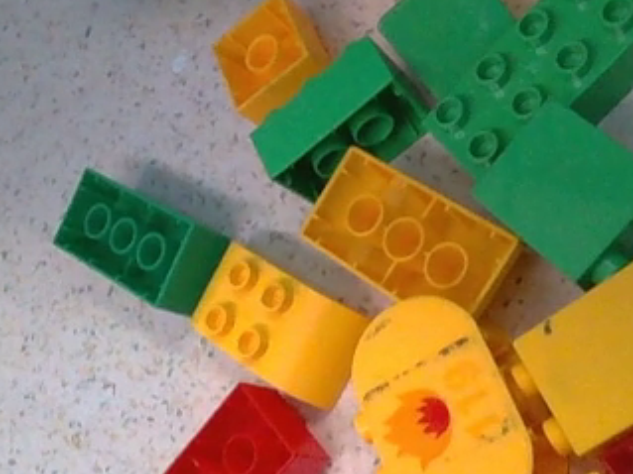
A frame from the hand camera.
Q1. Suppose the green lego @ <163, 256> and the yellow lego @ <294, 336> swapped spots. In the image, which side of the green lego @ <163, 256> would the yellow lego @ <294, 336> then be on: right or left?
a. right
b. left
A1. b. left

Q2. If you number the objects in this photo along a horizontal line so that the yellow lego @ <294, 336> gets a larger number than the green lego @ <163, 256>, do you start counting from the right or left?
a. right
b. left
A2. b. left

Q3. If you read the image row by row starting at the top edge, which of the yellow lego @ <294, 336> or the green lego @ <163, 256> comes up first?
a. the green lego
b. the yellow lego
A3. a. the green lego

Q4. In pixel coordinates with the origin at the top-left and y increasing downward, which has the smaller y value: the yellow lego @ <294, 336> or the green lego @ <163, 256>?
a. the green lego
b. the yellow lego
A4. a. the green lego

